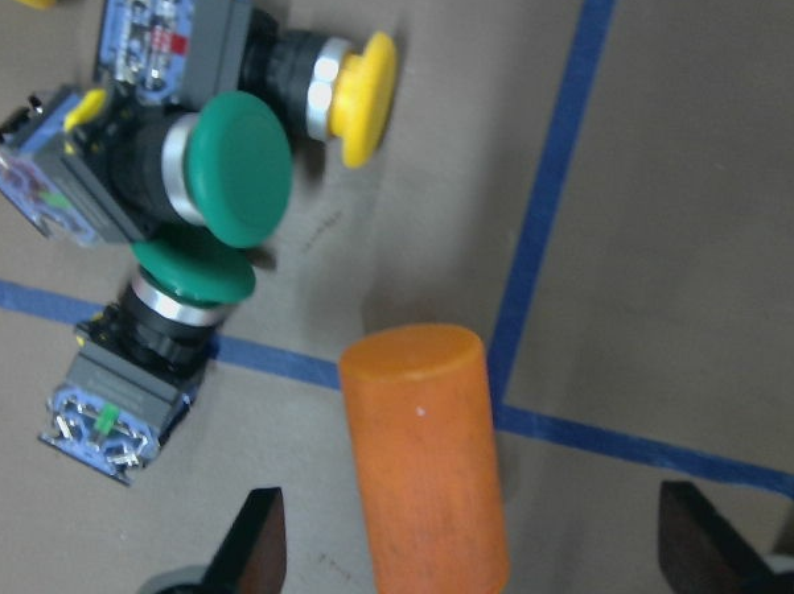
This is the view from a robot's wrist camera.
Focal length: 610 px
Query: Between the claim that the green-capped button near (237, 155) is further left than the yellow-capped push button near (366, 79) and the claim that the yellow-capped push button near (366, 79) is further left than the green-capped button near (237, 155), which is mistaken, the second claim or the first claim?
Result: the second claim
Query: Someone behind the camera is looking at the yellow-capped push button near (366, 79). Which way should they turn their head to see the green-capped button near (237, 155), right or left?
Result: left
